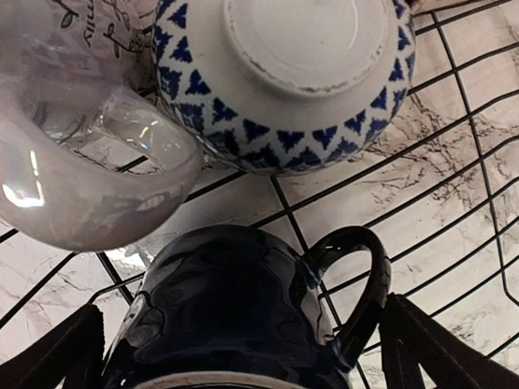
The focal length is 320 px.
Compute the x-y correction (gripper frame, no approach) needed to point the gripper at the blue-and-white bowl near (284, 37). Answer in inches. Right 0.5 in, up 3.2 in
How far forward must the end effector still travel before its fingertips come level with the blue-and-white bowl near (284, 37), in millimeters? 29 mm
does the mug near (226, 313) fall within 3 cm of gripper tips Yes
